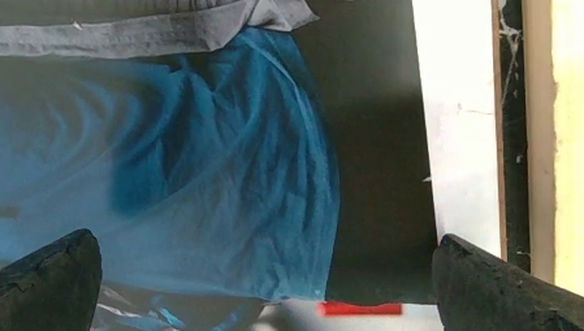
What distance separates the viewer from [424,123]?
134 millimetres

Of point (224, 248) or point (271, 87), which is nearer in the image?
point (271, 87)

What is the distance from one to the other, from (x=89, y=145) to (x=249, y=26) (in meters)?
0.053

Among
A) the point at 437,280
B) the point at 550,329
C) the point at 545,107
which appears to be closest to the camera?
the point at 550,329

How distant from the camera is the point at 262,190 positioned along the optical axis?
0.147 m

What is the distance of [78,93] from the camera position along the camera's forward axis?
0.138 meters

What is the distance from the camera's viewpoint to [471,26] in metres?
0.122

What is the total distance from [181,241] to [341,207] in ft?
0.152

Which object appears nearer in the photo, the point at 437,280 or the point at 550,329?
the point at 550,329

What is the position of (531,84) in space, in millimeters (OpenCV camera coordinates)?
(54, -18, 128)

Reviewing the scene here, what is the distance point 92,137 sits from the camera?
0.144 m

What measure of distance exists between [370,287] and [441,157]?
4.5 cm

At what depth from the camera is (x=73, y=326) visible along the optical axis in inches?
5.01

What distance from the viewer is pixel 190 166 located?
0.146 meters

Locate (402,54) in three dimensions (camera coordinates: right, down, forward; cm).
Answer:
(2.4, -2.5, 12.6)

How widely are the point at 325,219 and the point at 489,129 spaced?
0.154 feet

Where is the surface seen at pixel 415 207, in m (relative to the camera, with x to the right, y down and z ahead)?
(0.032, 0.011, 0.146)

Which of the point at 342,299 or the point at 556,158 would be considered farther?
the point at 342,299

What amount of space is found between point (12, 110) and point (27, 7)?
2.8 centimetres

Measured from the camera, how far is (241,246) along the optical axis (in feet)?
0.514

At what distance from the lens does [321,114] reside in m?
0.135

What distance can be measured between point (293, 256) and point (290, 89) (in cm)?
4.9

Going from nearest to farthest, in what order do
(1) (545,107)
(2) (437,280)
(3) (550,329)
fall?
(3) (550,329), (1) (545,107), (2) (437,280)
